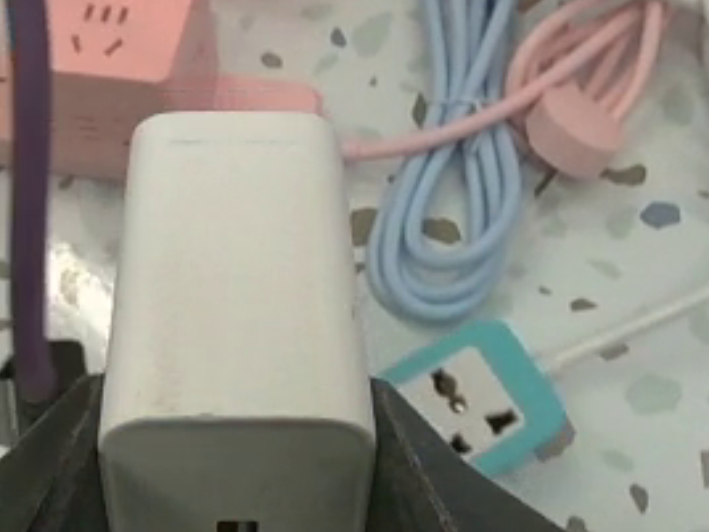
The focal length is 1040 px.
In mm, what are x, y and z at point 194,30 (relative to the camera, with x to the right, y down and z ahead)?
(-59, -86, 377)

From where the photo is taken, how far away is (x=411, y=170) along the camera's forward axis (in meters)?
0.422

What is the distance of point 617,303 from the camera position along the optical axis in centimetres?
41.4

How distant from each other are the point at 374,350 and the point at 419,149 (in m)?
0.083

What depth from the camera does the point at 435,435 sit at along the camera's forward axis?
0.395 ft

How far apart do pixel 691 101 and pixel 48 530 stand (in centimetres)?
41.3

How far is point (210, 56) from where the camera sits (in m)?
0.406

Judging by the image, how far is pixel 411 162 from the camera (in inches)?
16.65

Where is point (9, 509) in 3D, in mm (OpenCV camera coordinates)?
(-32, 22, 93)

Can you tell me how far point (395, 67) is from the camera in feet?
1.519

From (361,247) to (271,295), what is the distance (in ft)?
0.987

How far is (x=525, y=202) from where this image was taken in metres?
0.433

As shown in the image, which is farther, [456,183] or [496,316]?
[456,183]

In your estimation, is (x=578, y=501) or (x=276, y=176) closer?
(x=276, y=176)

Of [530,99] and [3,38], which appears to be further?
[3,38]

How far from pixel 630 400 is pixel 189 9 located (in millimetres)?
216

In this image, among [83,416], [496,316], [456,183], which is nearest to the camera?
[83,416]

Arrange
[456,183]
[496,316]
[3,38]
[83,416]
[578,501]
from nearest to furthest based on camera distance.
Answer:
[83,416]
[578,501]
[496,316]
[456,183]
[3,38]

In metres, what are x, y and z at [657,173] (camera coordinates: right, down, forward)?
(0.123, -0.038, 0.439)

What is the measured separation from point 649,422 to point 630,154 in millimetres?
115

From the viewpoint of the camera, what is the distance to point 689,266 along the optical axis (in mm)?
421

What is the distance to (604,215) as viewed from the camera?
0.431 meters

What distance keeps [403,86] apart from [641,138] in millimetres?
102
